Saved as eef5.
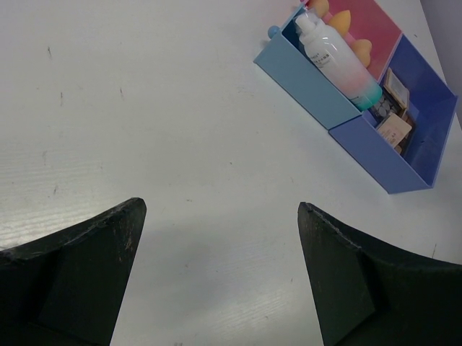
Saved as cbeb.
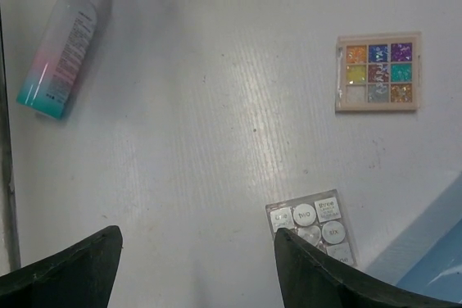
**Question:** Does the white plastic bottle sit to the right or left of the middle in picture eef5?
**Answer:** right

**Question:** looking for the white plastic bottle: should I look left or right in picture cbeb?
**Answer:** left

